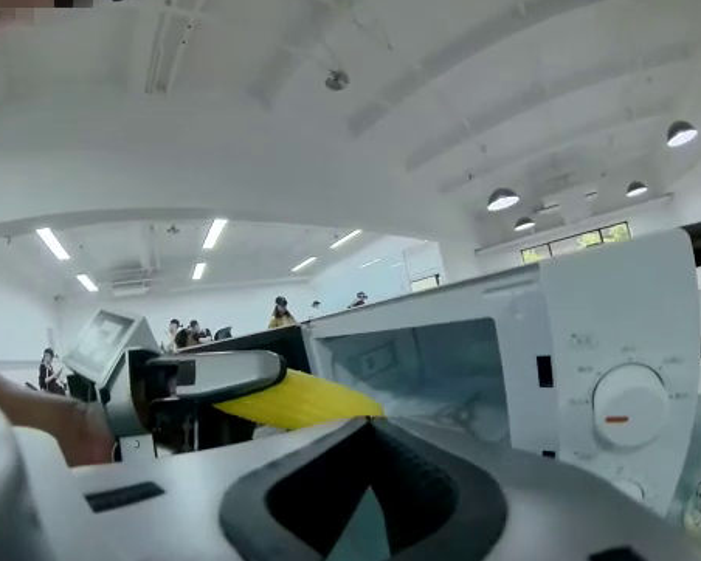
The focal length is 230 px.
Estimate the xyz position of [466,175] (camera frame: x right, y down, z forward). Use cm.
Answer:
(245.5, -232.1, 453.8)

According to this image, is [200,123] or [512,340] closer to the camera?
[512,340]

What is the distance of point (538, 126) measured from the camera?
301.8 centimetres

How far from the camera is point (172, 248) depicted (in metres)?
4.83

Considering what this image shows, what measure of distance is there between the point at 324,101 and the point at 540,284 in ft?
11.34

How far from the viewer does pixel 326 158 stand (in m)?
3.03

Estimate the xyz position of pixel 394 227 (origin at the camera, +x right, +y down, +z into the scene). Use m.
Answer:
(0.715, -0.886, 3.771)

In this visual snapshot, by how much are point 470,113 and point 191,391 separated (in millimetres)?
4477

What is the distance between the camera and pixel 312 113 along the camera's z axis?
284.8 cm

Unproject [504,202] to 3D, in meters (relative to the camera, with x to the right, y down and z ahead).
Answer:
(2.378, -1.271, 3.145)

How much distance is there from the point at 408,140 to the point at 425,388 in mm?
4178

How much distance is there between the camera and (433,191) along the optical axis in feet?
16.28

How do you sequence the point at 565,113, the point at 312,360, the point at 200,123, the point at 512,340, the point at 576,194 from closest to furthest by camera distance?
the point at 512,340, the point at 312,360, the point at 200,123, the point at 565,113, the point at 576,194

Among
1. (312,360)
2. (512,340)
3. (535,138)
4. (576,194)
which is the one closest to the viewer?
(512,340)

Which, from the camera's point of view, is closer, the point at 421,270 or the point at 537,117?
the point at 537,117

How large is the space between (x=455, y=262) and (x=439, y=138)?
9.707 ft

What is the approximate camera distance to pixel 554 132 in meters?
3.09

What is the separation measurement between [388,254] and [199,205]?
4.50 m

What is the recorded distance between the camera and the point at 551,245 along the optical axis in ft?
18.68

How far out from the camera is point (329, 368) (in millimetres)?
369

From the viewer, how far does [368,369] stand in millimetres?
446

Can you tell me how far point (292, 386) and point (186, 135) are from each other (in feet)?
8.75

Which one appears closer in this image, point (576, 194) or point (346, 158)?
point (346, 158)
